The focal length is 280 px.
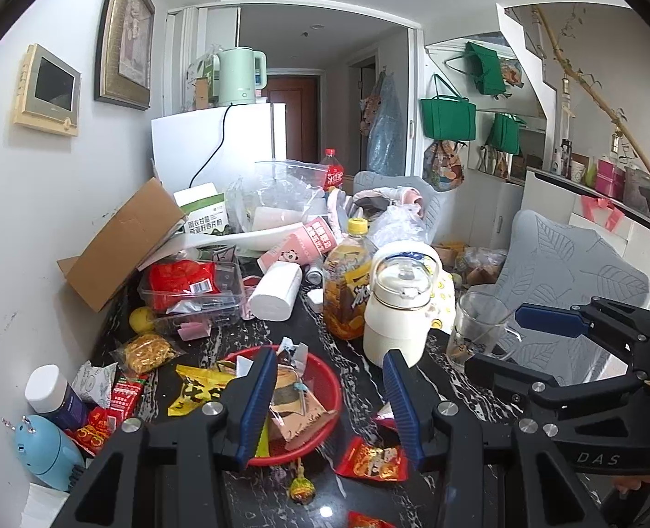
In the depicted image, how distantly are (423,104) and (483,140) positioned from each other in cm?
76.8

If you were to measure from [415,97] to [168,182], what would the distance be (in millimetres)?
1713

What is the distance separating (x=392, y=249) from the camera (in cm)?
34.1

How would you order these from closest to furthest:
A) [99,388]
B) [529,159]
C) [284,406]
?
[284,406] < [99,388] < [529,159]

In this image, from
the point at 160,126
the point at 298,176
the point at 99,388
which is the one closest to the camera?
the point at 99,388

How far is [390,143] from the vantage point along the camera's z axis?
206.2 centimetres

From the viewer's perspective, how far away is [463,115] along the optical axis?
1666 millimetres

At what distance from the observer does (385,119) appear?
2.046m

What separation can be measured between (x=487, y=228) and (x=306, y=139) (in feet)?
8.869

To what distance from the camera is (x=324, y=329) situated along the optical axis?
50.0 centimetres

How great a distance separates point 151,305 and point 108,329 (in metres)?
0.172

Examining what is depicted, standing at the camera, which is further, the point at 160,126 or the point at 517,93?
the point at 517,93

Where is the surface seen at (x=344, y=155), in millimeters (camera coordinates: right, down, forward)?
(232, -1323, 3263)

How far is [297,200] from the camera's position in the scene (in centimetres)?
69.6

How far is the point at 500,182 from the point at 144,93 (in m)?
2.317

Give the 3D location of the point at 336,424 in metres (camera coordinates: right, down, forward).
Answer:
(0.015, 0.206, 0.321)

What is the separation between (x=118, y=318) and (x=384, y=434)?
23.17 inches

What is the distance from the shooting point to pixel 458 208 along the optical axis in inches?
86.54

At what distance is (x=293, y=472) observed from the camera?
0.849 ft

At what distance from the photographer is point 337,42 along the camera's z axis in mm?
2173

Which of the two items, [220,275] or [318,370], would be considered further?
[220,275]

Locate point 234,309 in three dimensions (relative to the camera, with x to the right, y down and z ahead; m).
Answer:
(-0.170, 0.084, 0.503)

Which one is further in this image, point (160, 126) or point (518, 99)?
point (518, 99)
